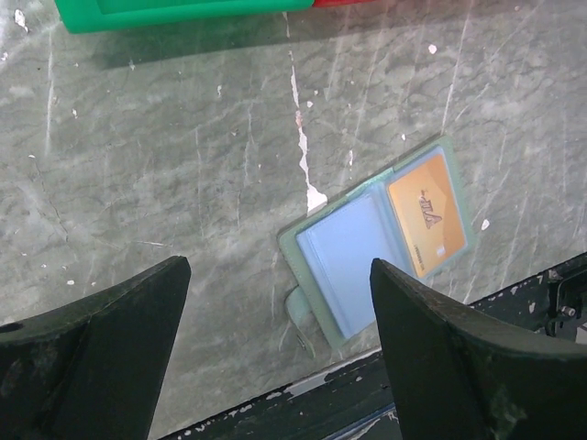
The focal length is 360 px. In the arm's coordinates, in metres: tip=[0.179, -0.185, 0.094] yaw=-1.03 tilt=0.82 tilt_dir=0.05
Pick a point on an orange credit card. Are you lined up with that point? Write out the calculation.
Orange credit card: pixel (423, 197)
Going straight down, the gripper lands at: (235, 231)
Gap right in the picture ≈ 0.144 m
Gap up in the picture ≈ 0.016 m
Picture right, in the arm's axes = (cos(yaw), sin(yaw)) = (cos(-1.03), sin(-1.03)) = (0.515, -0.857)
Picture up, in the arm's axes = (-sin(yaw), cos(yaw)) = (0.857, 0.515)
Move = gap right × picture right + gap up × picture up = 0.144 × (0.515, -0.857) + 0.016 × (0.857, 0.515) = (0.088, -0.115) m
New position = tip + move = (0.179, -0.185) + (0.088, -0.115) = (0.267, -0.300) m
Distance to move = √(0.088² + (-0.115)²) = 0.145 m
Lined up (within 0.02 m)? 0.145 ≥ 0.02, so no
